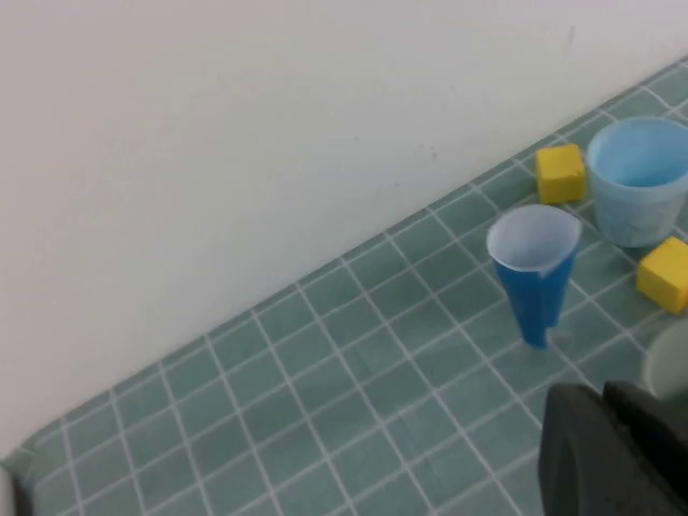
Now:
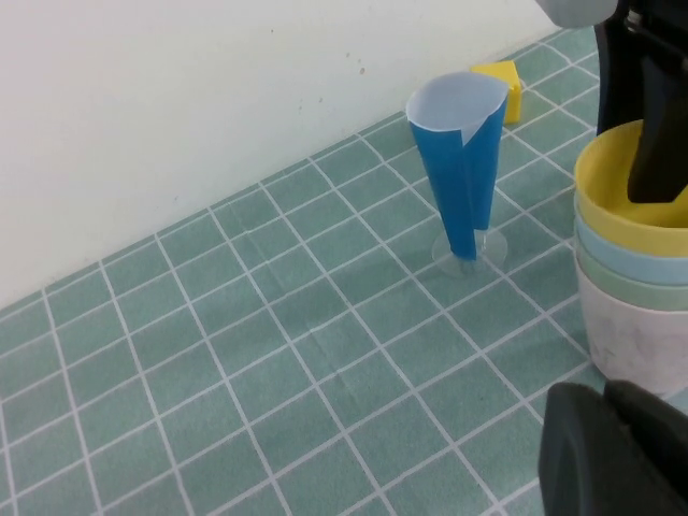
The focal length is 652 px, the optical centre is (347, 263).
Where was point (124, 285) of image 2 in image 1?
[229, 361]
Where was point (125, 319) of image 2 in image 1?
[234, 395]
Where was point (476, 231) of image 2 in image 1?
[548, 328]
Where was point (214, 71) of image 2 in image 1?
[304, 175]
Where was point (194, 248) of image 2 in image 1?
[288, 325]
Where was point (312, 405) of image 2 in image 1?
[404, 486]
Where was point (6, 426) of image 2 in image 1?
[144, 494]
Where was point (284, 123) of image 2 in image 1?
[363, 207]
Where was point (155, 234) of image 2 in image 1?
[252, 309]
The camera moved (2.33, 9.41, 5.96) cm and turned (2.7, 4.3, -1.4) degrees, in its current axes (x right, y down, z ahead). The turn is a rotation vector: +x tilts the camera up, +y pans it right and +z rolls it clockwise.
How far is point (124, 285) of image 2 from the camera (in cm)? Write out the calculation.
Match in image 1: (229, 361)
Lens distortion: small
With the camera's turn undone = (229, 361) rotated by (-2.7, -4.3, 1.4) degrees = (174, 391)
Parallax in y = 391 − 285 = 106 px
Pixels from centre = 391 − 263 = 128 px
Depth = (focal length × move down − pixels from centre × move ahead) / parallax = (652 × 9.41 − 128 × 5.96) / 106 = (6135.32 − 762.88) / 106 = 5372.44 / 106 = 50.7 cm
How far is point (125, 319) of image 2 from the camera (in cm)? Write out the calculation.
Match in image 1: (234, 395)
Lens distortion: small
With the camera's turn undone = (234, 395) rotated by (-2.7, -4.3, 1.4) degrees = (178, 426)
Parallax in y = 426 − 319 = 107 px
Pixels from centre = 426 − 263 = 163 px
Depth = (focal length × move down − pixels from centre × move ahead) / parallax = (652 × 9.41 − 163 × 5.96) / 107 = (6135.32 − 971.48) / 107 = 5163.84 / 107 = 48.3 cm
